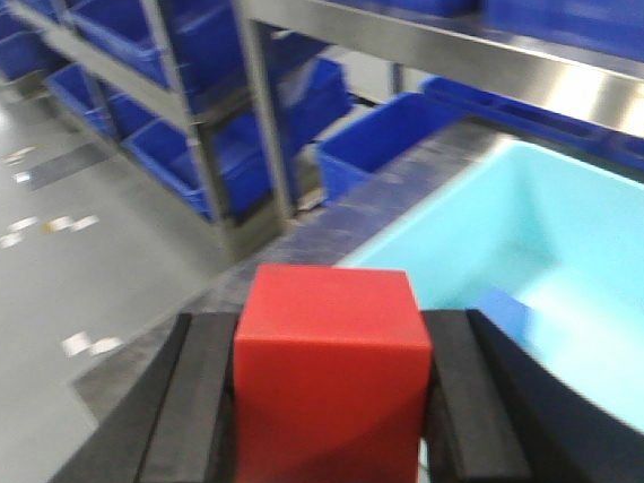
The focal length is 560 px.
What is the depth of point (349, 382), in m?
0.092
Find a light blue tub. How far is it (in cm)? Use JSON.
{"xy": [583, 243], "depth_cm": 44.2}
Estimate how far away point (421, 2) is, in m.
0.683
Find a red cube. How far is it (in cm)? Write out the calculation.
Position in the image: (332, 348)
Edges: (235, 376), (428, 376)
Apparent size = 428 - 235 = 193 px
Real size ~ 3.2 cm
Distance from the camera = focal length * real size / apparent size = 560 * 3.2 / 193 = 9.3 cm
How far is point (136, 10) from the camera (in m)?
1.586
